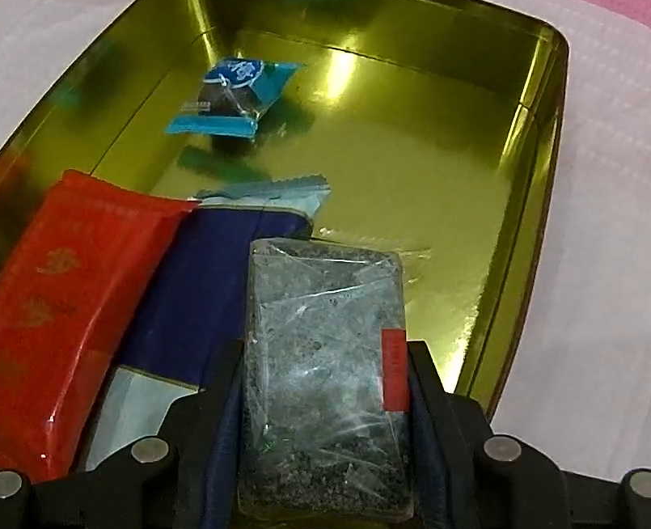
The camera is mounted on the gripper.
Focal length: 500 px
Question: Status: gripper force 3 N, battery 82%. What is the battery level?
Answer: 82%

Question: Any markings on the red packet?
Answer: Yes, it has faint gold-brown printed marks on its front.

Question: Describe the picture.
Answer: A gripper is at a clear-wrapped grey block over a shiny gold tin that holds a small blue-wrapped snack, with red and navy packets alongside.

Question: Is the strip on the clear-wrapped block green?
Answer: No, the strip on the clear-wrapped block is red.

Question: The gold tin box @ [498, 196] is how far from the small blue-wrapped snack @ [235, 95]? Round it. Answer in a sentence.
Answer: The 3D distance between the small blue-wrapped snack @ [235, 95] and the gold tin box @ [498, 196] comes to 0.11 metres.

